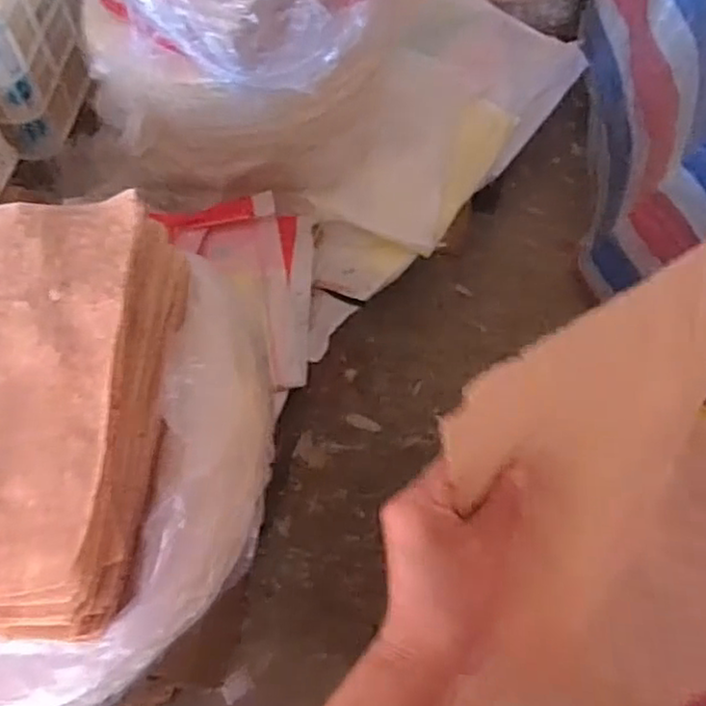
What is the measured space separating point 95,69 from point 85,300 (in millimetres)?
707

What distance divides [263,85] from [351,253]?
443 mm

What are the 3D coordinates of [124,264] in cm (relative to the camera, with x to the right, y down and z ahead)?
(-22.4, -8.8, 64.6)

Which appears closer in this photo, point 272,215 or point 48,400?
point 48,400

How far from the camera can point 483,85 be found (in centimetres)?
162.1

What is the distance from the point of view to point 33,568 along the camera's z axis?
52.2 cm

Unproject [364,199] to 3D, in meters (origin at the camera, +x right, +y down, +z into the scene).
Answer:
(0.024, -0.336, 1.452)

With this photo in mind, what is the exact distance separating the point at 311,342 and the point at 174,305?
63.0 centimetres

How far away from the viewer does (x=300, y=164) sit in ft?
4.49

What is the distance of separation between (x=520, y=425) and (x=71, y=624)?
373mm

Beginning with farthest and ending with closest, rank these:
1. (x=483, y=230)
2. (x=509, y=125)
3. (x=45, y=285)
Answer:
(x=483, y=230) > (x=509, y=125) > (x=45, y=285)

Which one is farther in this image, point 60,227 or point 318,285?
point 318,285

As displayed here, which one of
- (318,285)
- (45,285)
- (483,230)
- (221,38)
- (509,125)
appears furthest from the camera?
(483,230)

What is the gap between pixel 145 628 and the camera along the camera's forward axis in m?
0.61

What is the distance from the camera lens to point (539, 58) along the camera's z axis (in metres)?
1.73

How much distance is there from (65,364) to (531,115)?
150.7cm

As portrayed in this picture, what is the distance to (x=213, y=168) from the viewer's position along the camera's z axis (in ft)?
4.33

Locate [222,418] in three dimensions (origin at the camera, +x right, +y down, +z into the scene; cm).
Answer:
(-12.8, 6.3, 65.8)

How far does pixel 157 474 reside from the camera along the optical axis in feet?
2.19

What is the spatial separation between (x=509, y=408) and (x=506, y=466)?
3.3cm

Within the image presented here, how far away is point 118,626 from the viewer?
1.924 ft

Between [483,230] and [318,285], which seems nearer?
[318,285]

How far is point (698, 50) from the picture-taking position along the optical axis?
4.695 ft
